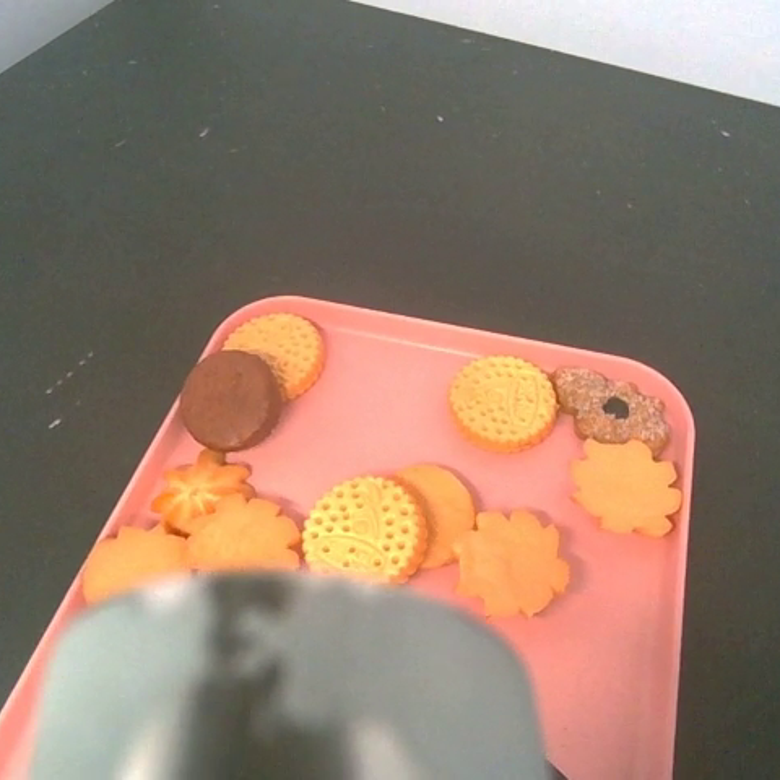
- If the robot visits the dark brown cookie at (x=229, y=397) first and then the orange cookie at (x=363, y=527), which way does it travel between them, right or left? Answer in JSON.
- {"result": "right"}
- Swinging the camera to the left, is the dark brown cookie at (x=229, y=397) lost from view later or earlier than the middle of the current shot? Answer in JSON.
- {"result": "later"}
